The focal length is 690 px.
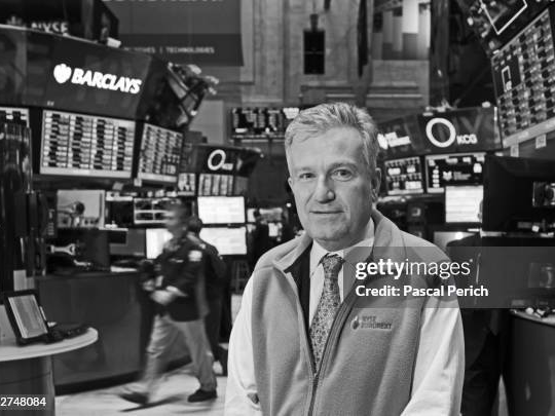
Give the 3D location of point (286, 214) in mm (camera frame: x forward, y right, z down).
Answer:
(14772, 187, 132)

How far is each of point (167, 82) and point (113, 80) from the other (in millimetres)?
825

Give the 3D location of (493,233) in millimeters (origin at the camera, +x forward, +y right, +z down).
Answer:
(3713, 1168, 139)

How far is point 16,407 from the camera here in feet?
11.8

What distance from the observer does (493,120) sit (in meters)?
9.91

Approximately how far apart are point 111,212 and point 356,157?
8.92m

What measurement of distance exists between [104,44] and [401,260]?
610 centimetres

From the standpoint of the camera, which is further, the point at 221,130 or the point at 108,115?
the point at 221,130

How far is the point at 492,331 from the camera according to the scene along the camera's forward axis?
377cm

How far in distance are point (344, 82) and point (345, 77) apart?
0.21 metres

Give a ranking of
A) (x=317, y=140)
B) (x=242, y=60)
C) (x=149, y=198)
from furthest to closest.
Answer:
(x=149, y=198) → (x=242, y=60) → (x=317, y=140)

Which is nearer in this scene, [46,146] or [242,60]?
[46,146]

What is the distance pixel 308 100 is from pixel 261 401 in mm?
17101

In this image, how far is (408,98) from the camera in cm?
1749

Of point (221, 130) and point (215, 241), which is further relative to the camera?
point (221, 130)

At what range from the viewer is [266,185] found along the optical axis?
1890 centimetres

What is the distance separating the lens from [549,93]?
4.18 m

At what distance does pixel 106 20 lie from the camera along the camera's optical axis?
299 inches

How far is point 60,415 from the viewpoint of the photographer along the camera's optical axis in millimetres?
5622

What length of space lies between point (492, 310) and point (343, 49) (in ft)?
51.3

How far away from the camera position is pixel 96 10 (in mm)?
7304

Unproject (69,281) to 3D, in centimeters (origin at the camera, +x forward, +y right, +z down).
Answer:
(658, -197, 70)

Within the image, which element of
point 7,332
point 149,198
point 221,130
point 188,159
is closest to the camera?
point 7,332
